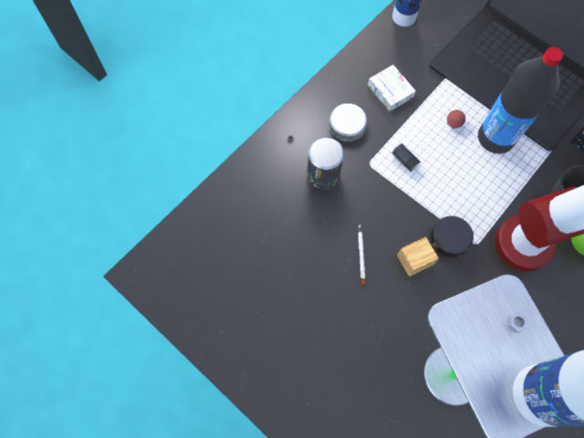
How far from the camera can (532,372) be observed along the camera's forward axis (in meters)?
0.81

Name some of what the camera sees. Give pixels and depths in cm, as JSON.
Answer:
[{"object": "bottle", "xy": [520, 102], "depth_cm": 113.8}, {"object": "nut", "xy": [522, 320], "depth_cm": 88.6}]

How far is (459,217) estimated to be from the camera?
123.5 centimetres

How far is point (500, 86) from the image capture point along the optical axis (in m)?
1.38

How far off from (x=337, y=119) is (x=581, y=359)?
30.90 inches

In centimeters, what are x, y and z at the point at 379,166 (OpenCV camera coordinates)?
(19.7, -11.9, 131.3)

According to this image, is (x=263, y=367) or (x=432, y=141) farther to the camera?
(x=432, y=141)

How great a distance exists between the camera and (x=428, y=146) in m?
1.33

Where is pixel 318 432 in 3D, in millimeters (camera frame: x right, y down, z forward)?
(52, 411, 1113)

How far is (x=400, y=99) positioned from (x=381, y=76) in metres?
0.07

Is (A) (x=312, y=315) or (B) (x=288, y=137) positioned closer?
(A) (x=312, y=315)

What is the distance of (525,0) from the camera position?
138.5 centimetres

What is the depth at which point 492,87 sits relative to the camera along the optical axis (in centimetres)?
137.5

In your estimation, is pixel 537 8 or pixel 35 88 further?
pixel 35 88

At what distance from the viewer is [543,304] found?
120.5 cm

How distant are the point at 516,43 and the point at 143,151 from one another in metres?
1.39

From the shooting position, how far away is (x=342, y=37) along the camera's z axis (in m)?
2.42

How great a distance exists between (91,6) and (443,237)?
6.413 ft
